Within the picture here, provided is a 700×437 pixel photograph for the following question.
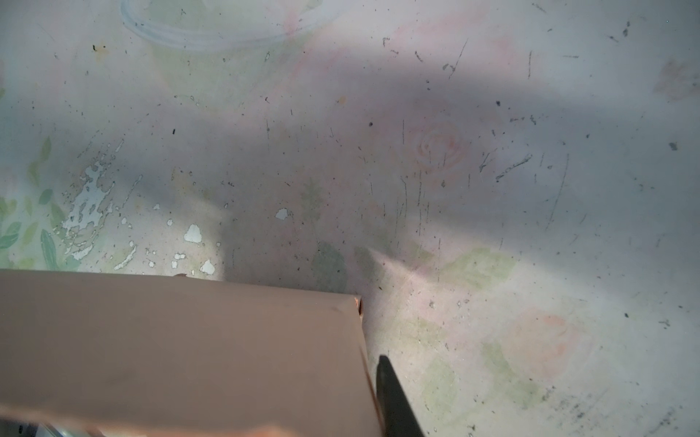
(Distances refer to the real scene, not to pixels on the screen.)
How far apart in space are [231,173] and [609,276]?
31.2 centimetres

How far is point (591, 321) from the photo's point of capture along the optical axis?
0.171 metres

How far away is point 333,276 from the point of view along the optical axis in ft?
0.702

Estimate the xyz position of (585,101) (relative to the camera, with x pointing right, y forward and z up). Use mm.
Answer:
(159, 171, 83)

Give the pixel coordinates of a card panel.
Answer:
(190, 341)

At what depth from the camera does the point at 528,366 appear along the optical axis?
0.180 meters

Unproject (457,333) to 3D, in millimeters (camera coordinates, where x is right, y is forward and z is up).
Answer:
(78, 191, -75)

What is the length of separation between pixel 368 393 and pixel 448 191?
151 mm

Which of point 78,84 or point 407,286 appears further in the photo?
point 78,84

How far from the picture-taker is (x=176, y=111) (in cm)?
25.4

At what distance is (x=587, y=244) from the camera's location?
0.171 metres

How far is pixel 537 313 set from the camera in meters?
0.178

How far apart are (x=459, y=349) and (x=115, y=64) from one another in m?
0.441

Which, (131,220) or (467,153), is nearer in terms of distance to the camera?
(467,153)

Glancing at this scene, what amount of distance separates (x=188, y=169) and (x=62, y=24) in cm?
24.8

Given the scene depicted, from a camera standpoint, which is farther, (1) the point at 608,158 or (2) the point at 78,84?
(2) the point at 78,84

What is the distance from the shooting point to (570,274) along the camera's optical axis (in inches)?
6.83

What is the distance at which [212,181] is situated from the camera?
0.244 metres
